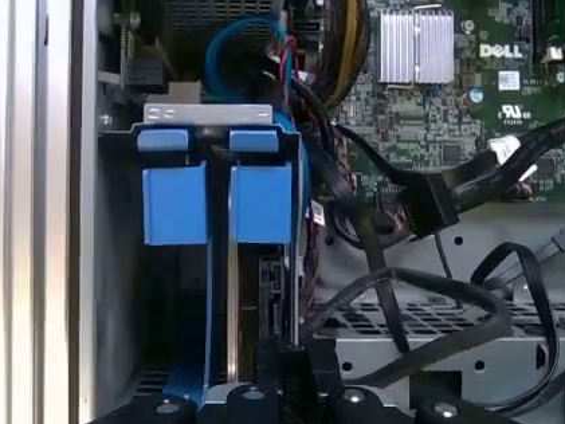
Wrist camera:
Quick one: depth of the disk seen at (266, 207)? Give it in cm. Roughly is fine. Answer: ~18cm
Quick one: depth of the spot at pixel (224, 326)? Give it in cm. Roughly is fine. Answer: ~20cm
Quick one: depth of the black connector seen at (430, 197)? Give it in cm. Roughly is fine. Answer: ~14cm
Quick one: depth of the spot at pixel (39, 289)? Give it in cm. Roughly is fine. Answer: ~33cm
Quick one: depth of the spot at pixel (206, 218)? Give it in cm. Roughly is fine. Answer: ~18cm
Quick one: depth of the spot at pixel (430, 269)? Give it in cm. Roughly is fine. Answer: ~34cm
